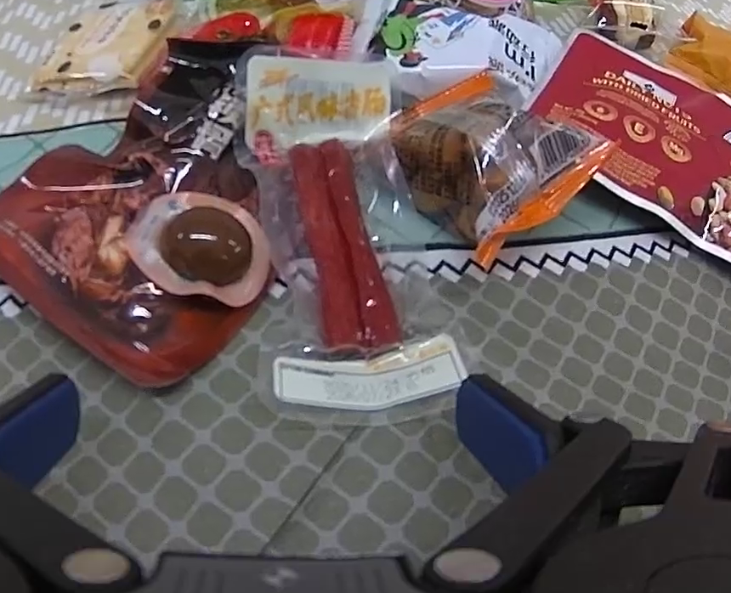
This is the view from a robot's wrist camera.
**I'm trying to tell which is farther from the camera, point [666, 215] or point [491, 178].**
Point [666, 215] is deeper.

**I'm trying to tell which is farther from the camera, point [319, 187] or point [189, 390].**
Point [319, 187] is deeper.

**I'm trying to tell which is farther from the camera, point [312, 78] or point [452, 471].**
Point [312, 78] is deeper.

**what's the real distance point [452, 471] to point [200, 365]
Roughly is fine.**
About 8 centimeters apart.

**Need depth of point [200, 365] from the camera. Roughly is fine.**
Its depth is about 18 centimeters.

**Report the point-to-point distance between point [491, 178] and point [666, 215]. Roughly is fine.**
Roughly 9 centimeters in a straight line.

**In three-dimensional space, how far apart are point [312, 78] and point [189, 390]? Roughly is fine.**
Roughly 11 centimeters in a straight line.

